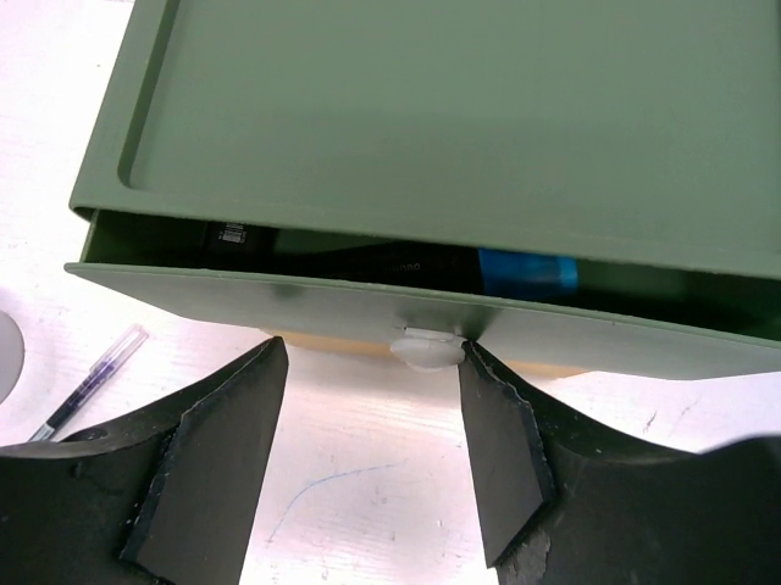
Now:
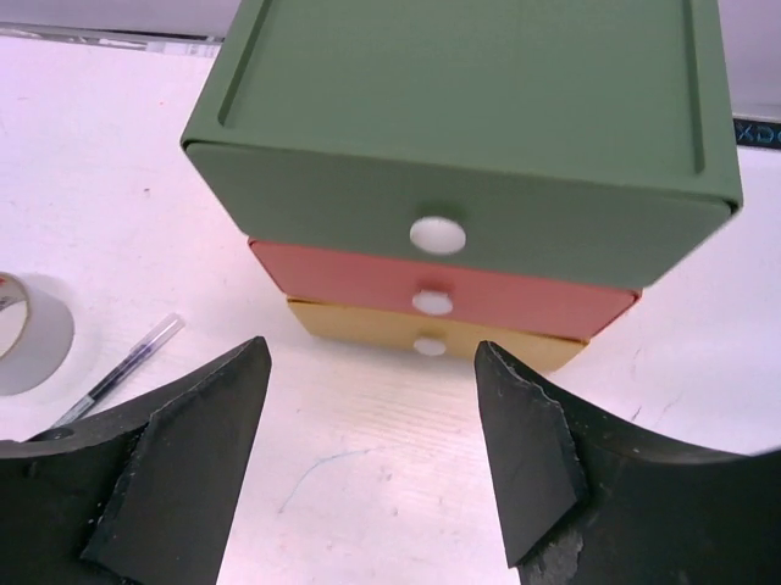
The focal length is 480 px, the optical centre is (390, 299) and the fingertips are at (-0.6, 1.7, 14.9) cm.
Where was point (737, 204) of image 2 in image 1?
out of view
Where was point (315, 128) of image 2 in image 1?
[259, 185]
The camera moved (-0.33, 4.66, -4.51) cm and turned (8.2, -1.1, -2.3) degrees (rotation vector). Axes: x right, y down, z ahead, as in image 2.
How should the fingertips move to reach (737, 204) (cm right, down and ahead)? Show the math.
Match in image 1: out of view, so can't triangulate
Depth ~ 14.4 cm
Right of the camera ~ 10.6 cm
Down from the camera ~ -2.9 cm
From the fingertips = (right, down, depth) - fingertips = (10.6, -2.9, 14.4) - (-0.6, 1.7, 14.9) = (11.2, -4.6, -0.5) cm
Is that point where the fingertips would close? no
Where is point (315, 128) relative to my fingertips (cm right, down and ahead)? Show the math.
Match in image 1: (259, 185)
Lens distortion: small
With the camera's turn undone = (259, 185) rotated by (-8.2, 1.1, 2.3) degrees = (275, 251)
Disparity in y = 251 - 128 = 123 px
Pixels from centre = 251 - 299 = -48 px
Depth = (focal length * move down - pixels from centre * move ahead) / disparity = (480 * 4.66 - (-48) * (-4.51)) / 123 = (2236.8 - 216.48) / 123 = 2020.32 / 123 = 16.4 cm
Right of the camera = (x - centre x) * depth / focal length = (315 - 390) * 16.4 / 480 = -2.6 cm
Down from the camera = (y - centre y) * depth / focal length = (128 - 299) * 16.4 / 480 = -5.8 cm
From the fingertips = (right, down, depth) - fingertips = (-2.6, -5.8, 16.4) - (-0.6, 1.7, 14.9) = (-2.0, -7.5, 1.5) cm
Is that point where the fingertips would close? no
